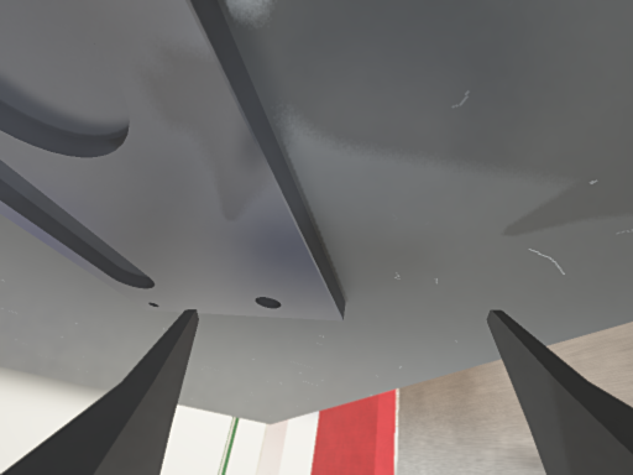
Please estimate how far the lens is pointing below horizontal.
About 34 degrees.

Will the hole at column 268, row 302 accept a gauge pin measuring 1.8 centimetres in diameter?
No.

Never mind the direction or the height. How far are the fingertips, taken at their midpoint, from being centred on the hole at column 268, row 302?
About 6.6 centimetres.

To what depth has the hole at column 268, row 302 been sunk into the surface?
About 0.4 centimetres.

